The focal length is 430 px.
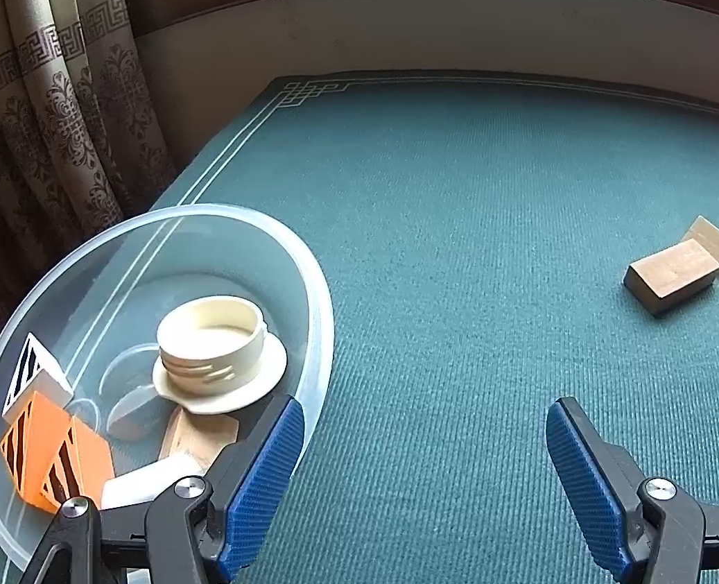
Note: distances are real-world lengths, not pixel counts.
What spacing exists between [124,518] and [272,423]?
4.5cm

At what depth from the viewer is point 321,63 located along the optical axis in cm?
47.9

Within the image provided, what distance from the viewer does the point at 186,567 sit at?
5.6 cm

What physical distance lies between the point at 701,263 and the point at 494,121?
0.226 meters

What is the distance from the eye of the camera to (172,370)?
16.9cm

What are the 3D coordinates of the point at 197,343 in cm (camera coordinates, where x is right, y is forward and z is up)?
(-7.4, 18.4, -2.3)

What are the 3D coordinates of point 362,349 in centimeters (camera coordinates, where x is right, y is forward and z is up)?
(0.1, 20.4, -2.7)

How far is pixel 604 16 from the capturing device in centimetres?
34.1

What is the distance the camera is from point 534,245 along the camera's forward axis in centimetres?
23.3

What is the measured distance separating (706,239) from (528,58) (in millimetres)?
321

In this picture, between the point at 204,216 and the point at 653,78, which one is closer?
the point at 204,216

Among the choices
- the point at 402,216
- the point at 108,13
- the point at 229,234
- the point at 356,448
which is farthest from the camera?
the point at 108,13

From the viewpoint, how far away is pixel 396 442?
16.8 cm

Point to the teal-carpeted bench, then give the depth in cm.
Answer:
(457, 207), 26.8 cm

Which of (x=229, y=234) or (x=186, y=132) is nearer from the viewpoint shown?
(x=229, y=234)

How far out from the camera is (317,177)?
31.7 cm

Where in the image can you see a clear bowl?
[310,263]

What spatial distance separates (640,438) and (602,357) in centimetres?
4.5

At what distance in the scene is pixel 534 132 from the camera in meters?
0.325
